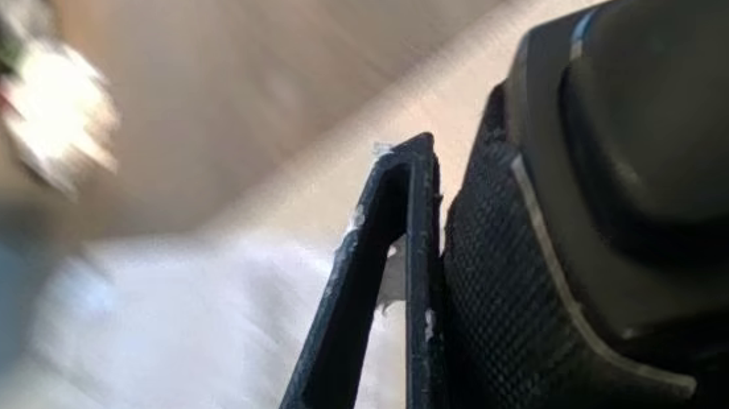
Operator: How far is it from the spot at pixel (342, 96) over to the spot at pixel (149, 58)? Use meters.
Robot: 0.73
Operator: Estimate the real-world distance between the spot at pixel (272, 173) and the spot at pixel (98, 184). Use meters.
Robot: 0.74
Operator: Between the spot at pixel (131, 153) and the spot at pixel (328, 91), how far is it? Use meters.
Robot: 0.74
